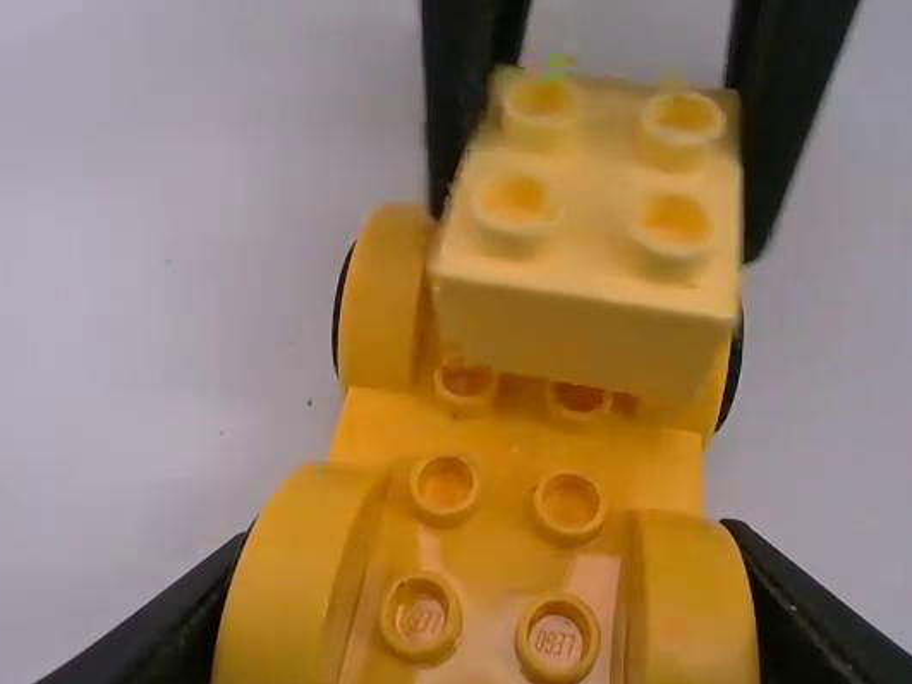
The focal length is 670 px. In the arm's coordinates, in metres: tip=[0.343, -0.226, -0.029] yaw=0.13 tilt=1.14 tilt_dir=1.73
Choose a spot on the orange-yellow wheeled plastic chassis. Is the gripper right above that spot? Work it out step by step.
Orange-yellow wheeled plastic chassis: at (510, 444)
Going straight down, the gripper lands at: (485, 564)
Offset right in the picture ≈ 0.004 m
Offset up in the picture ≈ 0.012 m
Picture right, in the arm's axes = (cos(yaw), sin(yaw)) = (cos(0.13), sin(0.13)) = (0.992, 0.130)
Picture up, in the arm's axes = (-sin(yaw), cos(yaw)) = (-0.130, 0.992)
Move = offset right × picture right + offset up × picture up = 0.004 × (0.992, 0.130) + 0.012 × (-0.130, 0.992) = (0.002, 0.012) m
New position = tip + move = (0.343, -0.226) + (0.002, 0.012) = (0.345, -0.214) m
Length of the move = √(0.002² + 0.012²) = 0.012 m
Lined up (within 0.02 m)? 0.012 < 0.02, so yes
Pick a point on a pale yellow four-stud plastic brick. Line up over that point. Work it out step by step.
Pale yellow four-stud plastic brick: at (588, 306)
Going straight down, the gripper lands at: (485, 564)
Offset right in the picture ≈ 0.014 m
Offset up in the picture ≈ 0.014 m
Picture right, in the arm's axes = (cos(yaw), sin(yaw)) = (cos(0.13), sin(0.13)) = (0.992, 0.130)
Picture up, in the arm's axes = (-sin(yaw), cos(yaw)) = (-0.130, 0.992)
Move = offset right × picture right + offset up × picture up = 0.014 × (0.992, 0.130) + 0.014 × (-0.130, 0.992) = (0.012, 0.016) m
New position = tip + move = (0.343, -0.226) + (0.012, 0.016) = (0.355, -0.210) m
Length of the move = √(0.012² + 0.016²) = 0.02000 m
Already lined up (within 0.02 m)? 0.02000 ≥ 0.02, so no
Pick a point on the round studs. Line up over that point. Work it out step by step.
Round studs: at (464, 380)
Going straight down, the gripper lands at: (485, 564)
Offset right in the picture ≈ -0.002 m
Offset up in the picture ≈ 0.021 m
Picture right, in the arm's axes = (cos(yaw), sin(yaw)) = (cos(0.13), sin(0.13)) = (0.992, 0.130)
Picture up, in the arm's axes = (-sin(yaw), cos(yaw)) = (-0.130, 0.992)
Move = offset right × picture right + offset up × picture up = -0.002 × (0.992, 0.130) + 0.021 × (-0.130, 0.992) = (-0.005, 0.021) m
New position = tip + move = (0.343, -0.226) + (-0.005, 0.021) = (0.338, -0.205) m
Length of the move = √((-0.005)² + 0.021²) = 0.022 m
Already lined up (within 0.02 m)? 0.022 ≥ 0.02, so no
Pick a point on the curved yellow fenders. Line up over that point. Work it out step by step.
Curved yellow fenders: at (376, 306)
Going straight down, the gripper lands at: (485, 564)
Offset right in the picture ≈ -0.014 m
Offset up in the picture ≈ 0.029 m
Picture right, in the arm's axes = (cos(yaw), sin(yaw)) = (cos(0.13), sin(0.13)) = (0.992, 0.130)
Picture up, in the arm's axes = (-sin(yaw), cos(yaw)) = (-0.130, 0.992)
Move = offset right × picture right + offset up × picture up = -0.014 × (0.992, 0.130) + 0.029 × (-0.130, 0.992) = (-0.018, 0.027) m
New position = tip + move = (0.343, -0.226) + (-0.018, 0.027) = (0.325, -0.199) m
Length of the move = √((-0.018)² + 0.027²) = 0.032 m
Already lined up (within 0.02 m)? 0.032 ≥ 0.02, so no
